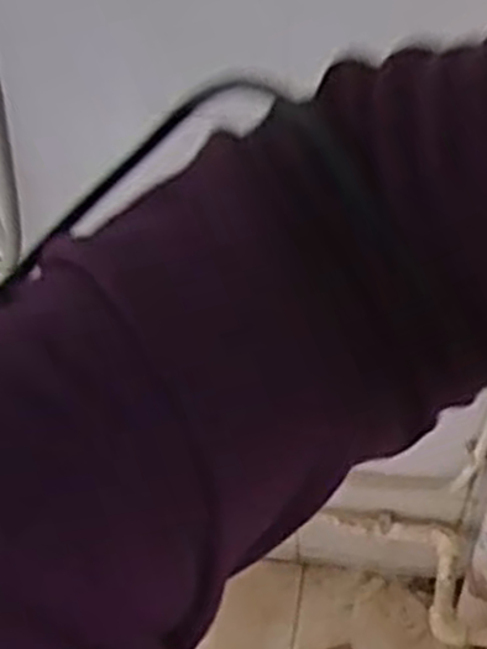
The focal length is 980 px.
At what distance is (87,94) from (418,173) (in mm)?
1335

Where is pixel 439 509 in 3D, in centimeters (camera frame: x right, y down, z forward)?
(28.5, 26.9, 138.5)

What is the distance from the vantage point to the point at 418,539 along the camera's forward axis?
1411 mm

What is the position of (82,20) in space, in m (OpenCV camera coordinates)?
(-0.204, -0.382, 1.339)

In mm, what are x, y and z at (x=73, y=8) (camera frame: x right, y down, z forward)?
(-211, -389, 1314)

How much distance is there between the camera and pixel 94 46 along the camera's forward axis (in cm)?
139.2

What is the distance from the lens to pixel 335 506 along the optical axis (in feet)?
4.621

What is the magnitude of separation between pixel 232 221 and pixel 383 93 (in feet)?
0.160

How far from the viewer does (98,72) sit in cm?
145.6

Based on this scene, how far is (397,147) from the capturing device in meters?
0.236

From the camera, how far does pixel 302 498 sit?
27.3 cm

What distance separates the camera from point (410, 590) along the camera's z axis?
1.569 m

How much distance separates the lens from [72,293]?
25.0 cm

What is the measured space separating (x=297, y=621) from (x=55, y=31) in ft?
3.112

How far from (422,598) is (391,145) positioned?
56.73 inches

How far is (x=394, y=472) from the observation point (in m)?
1.313
